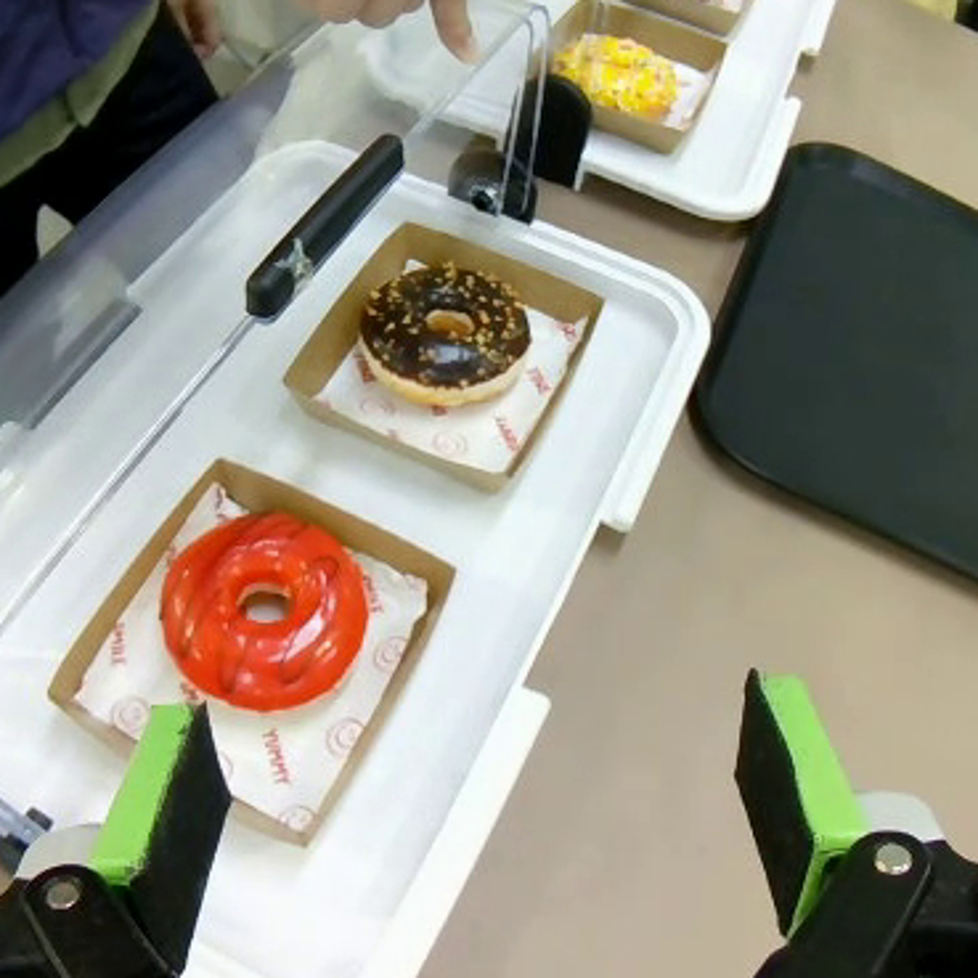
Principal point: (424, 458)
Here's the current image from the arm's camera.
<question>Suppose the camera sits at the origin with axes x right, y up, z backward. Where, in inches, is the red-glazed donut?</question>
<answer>[-2.7, -3.5, -15.6]</answer>
